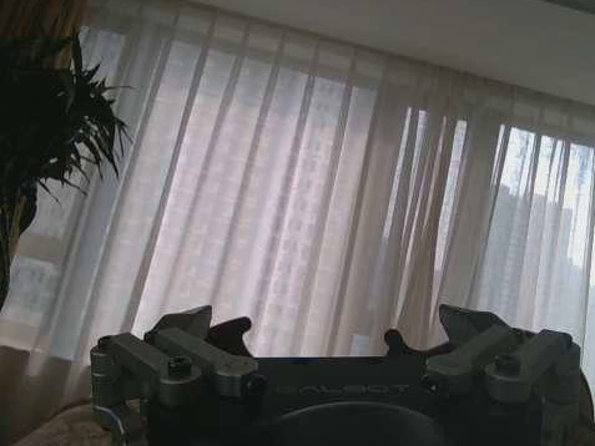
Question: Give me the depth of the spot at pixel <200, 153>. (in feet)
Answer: 7.9 ft

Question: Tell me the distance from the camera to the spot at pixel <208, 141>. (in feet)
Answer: 8.0 ft

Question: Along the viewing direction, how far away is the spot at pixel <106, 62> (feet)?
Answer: 8.0 ft

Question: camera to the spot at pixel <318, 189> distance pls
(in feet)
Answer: 8.0 ft

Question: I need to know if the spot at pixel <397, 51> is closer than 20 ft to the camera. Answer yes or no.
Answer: yes

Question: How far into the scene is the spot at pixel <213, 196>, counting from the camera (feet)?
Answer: 7.9 ft

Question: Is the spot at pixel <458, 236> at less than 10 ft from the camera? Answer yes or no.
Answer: yes

